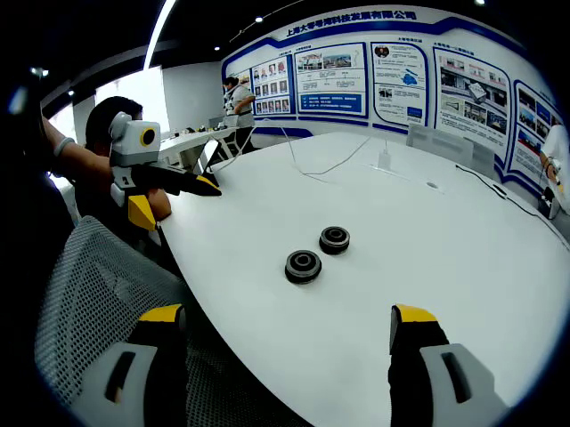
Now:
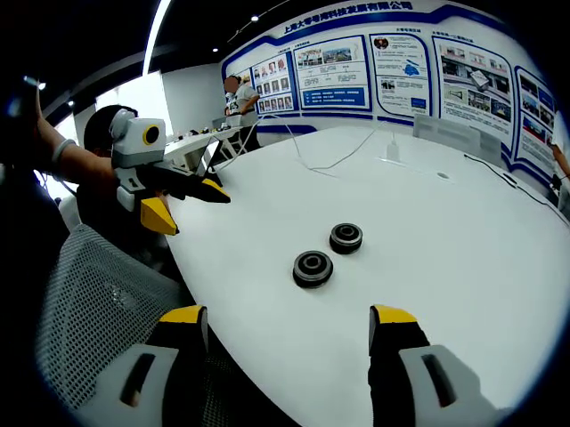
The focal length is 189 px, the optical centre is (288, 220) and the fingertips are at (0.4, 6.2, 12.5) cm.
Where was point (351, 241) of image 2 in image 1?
[339, 243]
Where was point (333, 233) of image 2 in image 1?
[323, 235]
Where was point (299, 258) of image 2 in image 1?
[291, 256]
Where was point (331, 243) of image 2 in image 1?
[321, 244]
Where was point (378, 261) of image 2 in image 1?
[366, 261]
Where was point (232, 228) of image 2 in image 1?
[226, 225]
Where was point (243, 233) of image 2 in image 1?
[237, 231]
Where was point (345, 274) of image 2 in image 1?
[333, 272]
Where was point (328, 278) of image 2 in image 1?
[317, 275]
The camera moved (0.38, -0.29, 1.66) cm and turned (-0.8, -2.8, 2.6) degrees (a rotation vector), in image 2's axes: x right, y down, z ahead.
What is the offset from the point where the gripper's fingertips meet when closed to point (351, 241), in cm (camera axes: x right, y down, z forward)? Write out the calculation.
Same point in image 1: (339, 243)
Lens distortion: small
Without the rotation = (339, 243) rotated by (0.8, 2.8, -2.6) degrees = (350, 238)
Shift in y = 238 - 241 = -3 px, too small to triangulate
Depth ~ 22.2 cm
Right of the camera ~ 7.7 cm
Down from the camera ~ 2.6 cm
From the fingertips = (right, down, depth) - fingertips = (7.7, 2.6, 22.2) - (0.4, 6.2, 12.5) = (7.3, -3.6, 9.7) cm
Is that point where the fingertips would close? no
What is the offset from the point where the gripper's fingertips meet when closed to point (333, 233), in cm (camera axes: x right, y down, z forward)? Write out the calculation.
Same point in image 1: (323, 235)
Lens distortion: small
Without the rotation = (323, 235) rotated by (0.8, 2.8, -2.6) degrees = (333, 231)
Shift in y = 231 - 233 = -2 px, too small to triangulate
Depth ~ 23.8 cm
Right of the camera = (x - centre x) * depth / focal length = (333 - 288) * 23.8 / 189 = 5.7 cm
Down from the camera = (y - centre y) * depth / focal length = (233 - 220) * 23.8 / 189 = 1.6 cm
From the fingertips = (right, down, depth) - fingertips = (5.7, 1.6, 23.8) - (0.4, 6.2, 12.5) = (5.3, -4.6, 11.3) cm
Is that point where the fingertips would close? no
